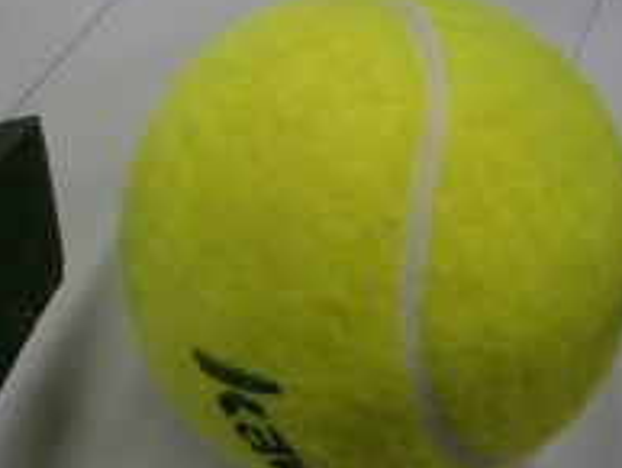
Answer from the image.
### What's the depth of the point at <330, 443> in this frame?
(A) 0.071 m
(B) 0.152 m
(A)

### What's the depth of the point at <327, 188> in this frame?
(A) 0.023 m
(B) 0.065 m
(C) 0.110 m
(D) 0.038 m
(B)

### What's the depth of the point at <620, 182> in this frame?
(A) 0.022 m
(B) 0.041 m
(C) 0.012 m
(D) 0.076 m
(D)

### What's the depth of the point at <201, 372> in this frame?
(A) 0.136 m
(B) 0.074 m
(B)

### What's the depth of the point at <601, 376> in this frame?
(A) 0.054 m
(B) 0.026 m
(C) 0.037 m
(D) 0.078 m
(D)

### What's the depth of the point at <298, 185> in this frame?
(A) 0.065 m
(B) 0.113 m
(A)

